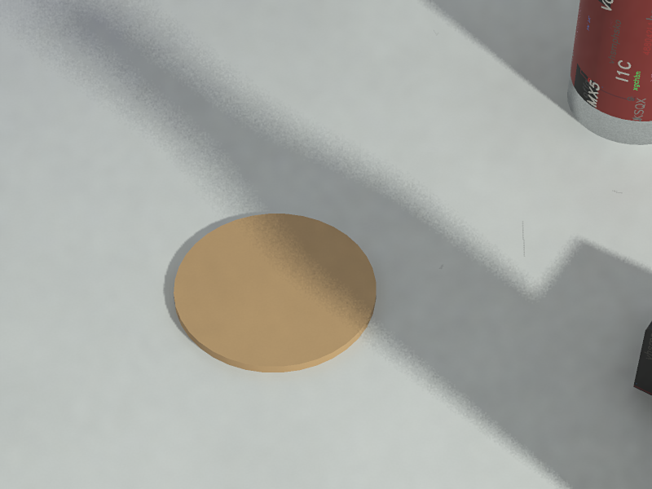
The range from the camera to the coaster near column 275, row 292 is seven hundred fifty-eight millimetres.
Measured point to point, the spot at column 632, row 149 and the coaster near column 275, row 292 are one hundred eighty-five millimetres apart.
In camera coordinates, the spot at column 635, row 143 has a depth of eight hundred twenty-four millimetres.
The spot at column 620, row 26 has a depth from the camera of seven hundred seventy-eight millimetres.
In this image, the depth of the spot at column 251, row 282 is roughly seven hundred sixty-two millimetres.
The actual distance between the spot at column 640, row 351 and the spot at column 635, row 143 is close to one hundred forty-three millimetres.
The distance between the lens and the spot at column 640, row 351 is seven hundred twelve millimetres.
